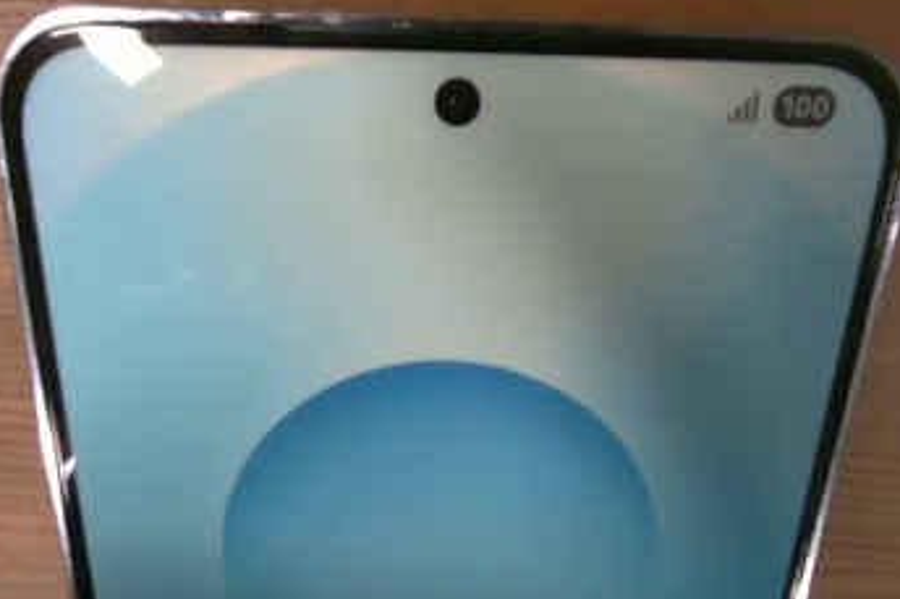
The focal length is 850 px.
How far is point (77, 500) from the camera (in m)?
0.079
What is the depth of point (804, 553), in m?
0.084
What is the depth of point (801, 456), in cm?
7.9
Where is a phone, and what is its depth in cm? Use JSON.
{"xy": [448, 265], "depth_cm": 7.2}
